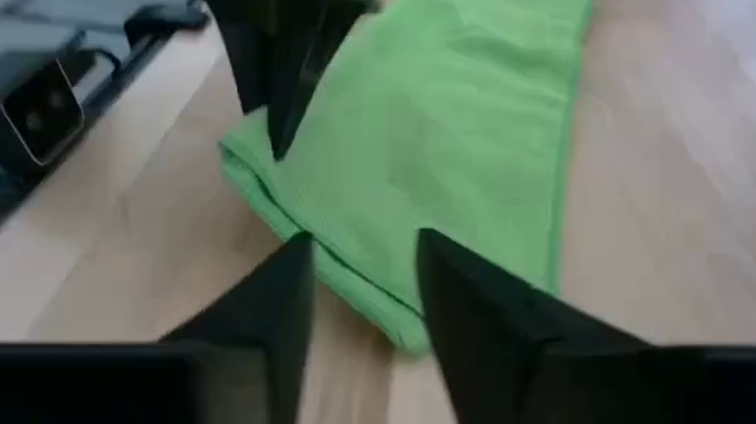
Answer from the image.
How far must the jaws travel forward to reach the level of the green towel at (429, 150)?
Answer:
142 mm
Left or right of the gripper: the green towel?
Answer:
Right
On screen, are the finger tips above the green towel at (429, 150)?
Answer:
No
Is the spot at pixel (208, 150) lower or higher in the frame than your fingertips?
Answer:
Higher
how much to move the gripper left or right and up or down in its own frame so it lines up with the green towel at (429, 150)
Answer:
Right by 49 mm, then down by 23 mm
